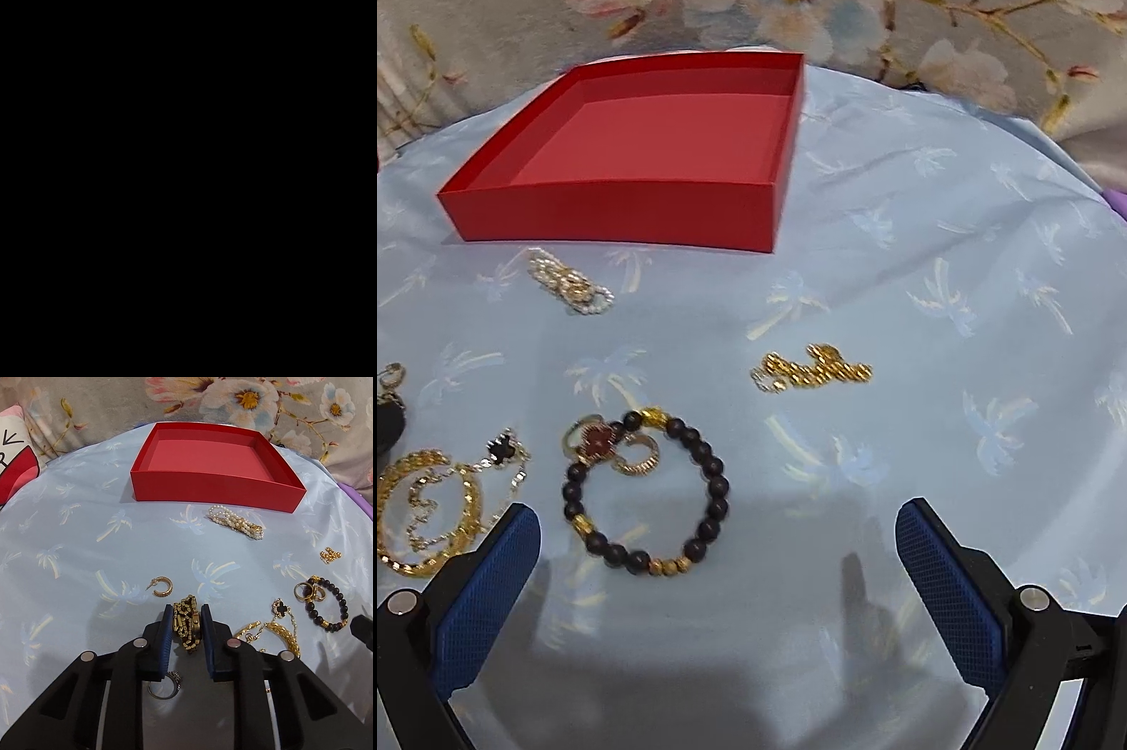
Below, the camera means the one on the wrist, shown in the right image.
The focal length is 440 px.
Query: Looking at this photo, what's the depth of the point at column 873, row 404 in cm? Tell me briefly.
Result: 18.4 centimeters or so.
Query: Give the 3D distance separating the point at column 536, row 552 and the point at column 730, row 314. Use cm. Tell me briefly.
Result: Close to 14.7 centimeters.
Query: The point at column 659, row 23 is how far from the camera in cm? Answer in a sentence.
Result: I'd estimate 37.8 centimeters.
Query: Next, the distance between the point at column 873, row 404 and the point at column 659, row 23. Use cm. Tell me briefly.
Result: Straight line: 48.1 centimeters.
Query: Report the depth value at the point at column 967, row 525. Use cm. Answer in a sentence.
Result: The camera is 14.6 centimeters from the point at column 967, row 525.
